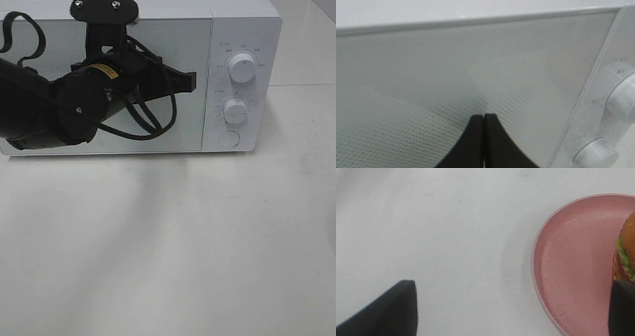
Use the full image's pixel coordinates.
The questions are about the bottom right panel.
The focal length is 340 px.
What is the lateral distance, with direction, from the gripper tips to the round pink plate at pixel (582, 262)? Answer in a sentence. Measured left/right from the fingertips, the round pink plate at pixel (582, 262) sits 8.3 cm right.
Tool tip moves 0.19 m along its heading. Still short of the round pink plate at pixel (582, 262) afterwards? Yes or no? yes
